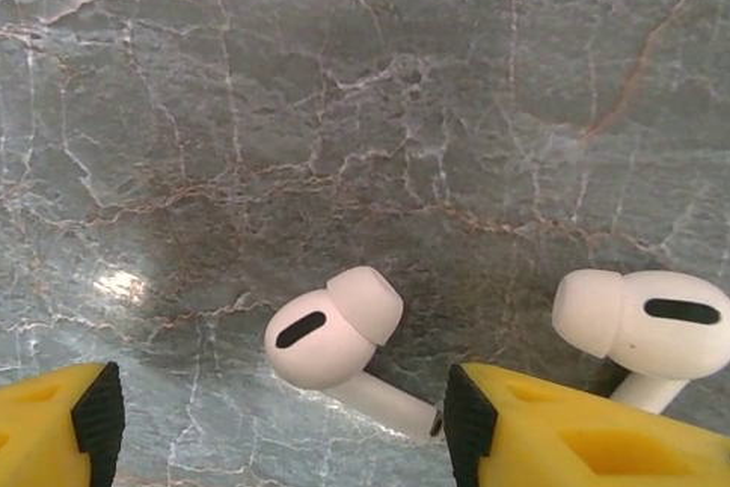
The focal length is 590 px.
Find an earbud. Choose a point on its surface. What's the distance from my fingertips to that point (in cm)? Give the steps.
Where the fingertips would meet: pixel (282, 390), depth ~ 9.3 cm
Earbud: pixel (664, 324), depth ~ 7.9 cm
Ahead = object depth - fingertip depth = 7.9 - 9.3 = -1.4 cm
Right of the fingertips ~ 5.1 cm
Down from the fingertips ~ -1.4 cm
Total distance = sqrt(ahead**2 + right**2 + down**2) = sqrt((-1.4)**2 + 5.1**2 + (-1.4)**2) = 5.5 cm
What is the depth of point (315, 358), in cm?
9.0
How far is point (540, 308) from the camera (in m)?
0.095
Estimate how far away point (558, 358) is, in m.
0.096
